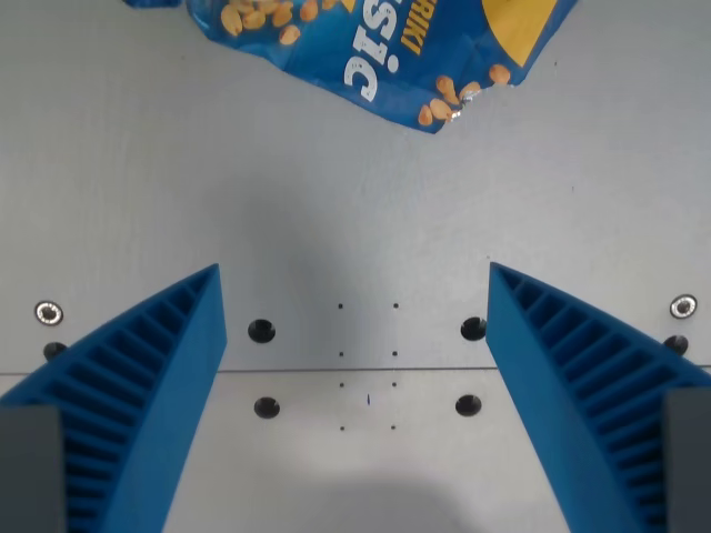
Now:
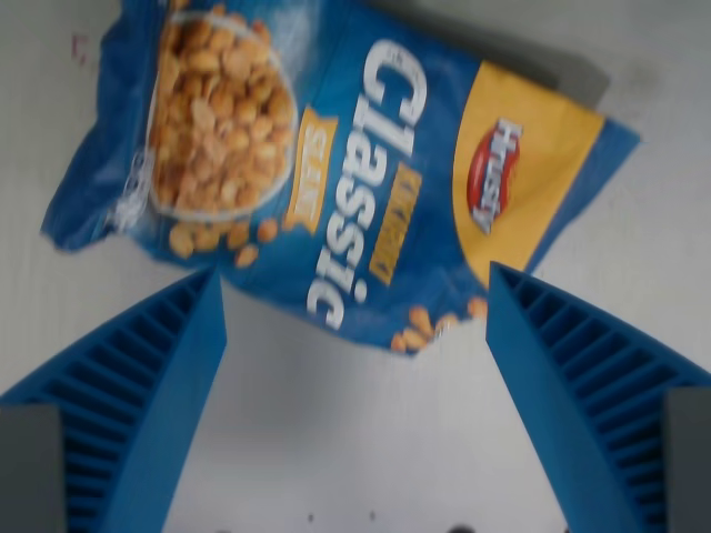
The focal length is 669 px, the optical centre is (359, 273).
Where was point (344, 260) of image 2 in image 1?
[379, 35]
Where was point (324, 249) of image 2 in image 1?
[361, 26]
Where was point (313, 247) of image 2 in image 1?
[351, 24]
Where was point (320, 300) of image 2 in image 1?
[356, 74]
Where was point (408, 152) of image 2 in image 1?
out of view
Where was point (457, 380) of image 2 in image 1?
[475, 170]
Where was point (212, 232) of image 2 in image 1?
[259, 12]
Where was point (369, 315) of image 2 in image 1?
[399, 89]
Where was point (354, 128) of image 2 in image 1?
out of view
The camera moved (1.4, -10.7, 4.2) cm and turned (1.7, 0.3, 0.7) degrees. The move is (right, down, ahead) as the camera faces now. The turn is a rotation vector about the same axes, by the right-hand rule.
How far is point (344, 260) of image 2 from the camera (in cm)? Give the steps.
Same point in image 1: (379, 35)
Lens distortion: small
With the camera's turn undone = (379, 35) rotated by (-1.7, -0.3, -0.7) degrees = (373, 57)
Disparity in y = 57 - 260 = -203 px
Pixels from centre = 57 - 273 = -216 px
Depth = (focal length * move down - pixels from centre * move ahead) / disparity = (669 * (-10.7) - (-216) * 4.2) / (-203) = (-7158.3 - (-907.2)) / (-203) = -6251.1 / (-203) = 30.8 cm
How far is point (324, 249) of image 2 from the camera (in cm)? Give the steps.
Same point in image 1: (361, 26)
Lens distortion: small
With the camera's turn undone = (361, 26) rotated by (-1.7, -0.3, -0.7) degrees = (355, 48)
Disparity in y = 48 - 249 = -201 px
Pixels from centre = 48 - 273 = -225 px
Depth = (focal length * move down - pixels from centre * move ahead) / disparity = (669 * (-10.7) - (-225) * 4.2) / (-201) = (-7158.3 - (-945)) / (-201) = -6213.3 / (-201) = 30.9 cm
